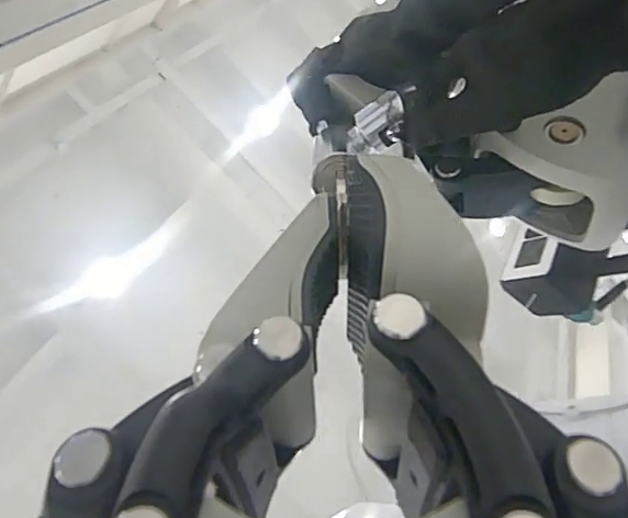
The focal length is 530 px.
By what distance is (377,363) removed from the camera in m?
0.093

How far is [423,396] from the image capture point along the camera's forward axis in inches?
3.26

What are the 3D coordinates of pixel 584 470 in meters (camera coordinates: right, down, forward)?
(0.035, 0.027, 0.070)

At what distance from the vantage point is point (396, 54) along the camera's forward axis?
175 millimetres

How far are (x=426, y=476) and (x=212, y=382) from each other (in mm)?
36

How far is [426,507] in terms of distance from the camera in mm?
86

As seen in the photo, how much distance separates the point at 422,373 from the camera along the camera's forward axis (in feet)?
0.265

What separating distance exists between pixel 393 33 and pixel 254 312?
12.0 cm

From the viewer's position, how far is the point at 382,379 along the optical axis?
0.306 feet

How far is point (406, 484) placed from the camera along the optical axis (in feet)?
0.310

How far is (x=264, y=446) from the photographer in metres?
0.088

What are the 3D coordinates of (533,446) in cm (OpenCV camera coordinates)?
(3.1, 2.6, 7.7)

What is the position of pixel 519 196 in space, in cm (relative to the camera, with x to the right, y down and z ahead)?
(6.8, -2.0, 17.2)

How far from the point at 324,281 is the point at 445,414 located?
0.042 m

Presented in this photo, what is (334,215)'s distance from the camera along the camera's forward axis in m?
0.116
